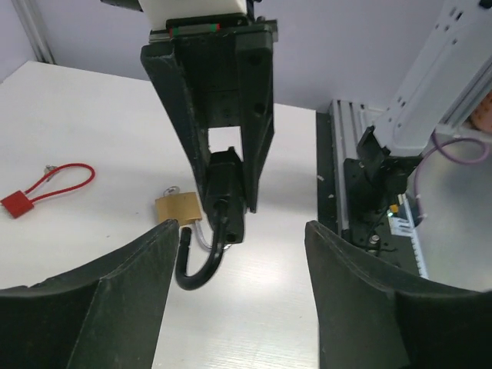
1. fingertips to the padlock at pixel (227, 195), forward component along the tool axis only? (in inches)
1.6 in
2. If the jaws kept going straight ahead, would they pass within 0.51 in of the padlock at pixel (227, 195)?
no
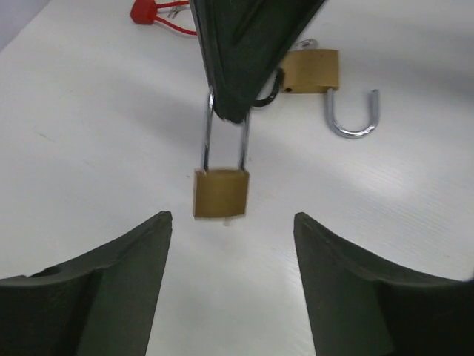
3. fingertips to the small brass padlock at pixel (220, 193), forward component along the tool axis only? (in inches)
0.4 in
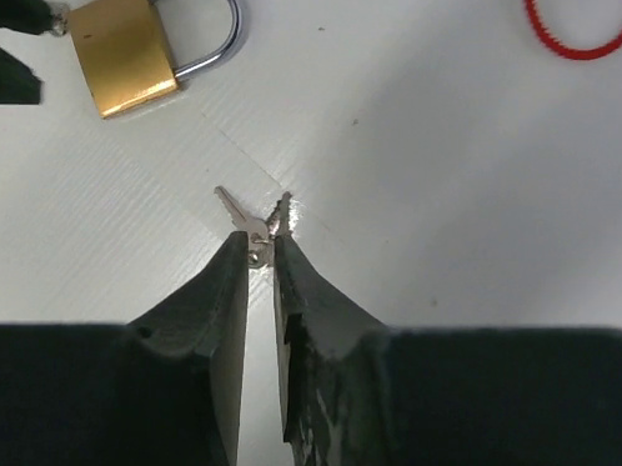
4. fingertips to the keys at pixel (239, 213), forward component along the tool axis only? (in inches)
3.6 in
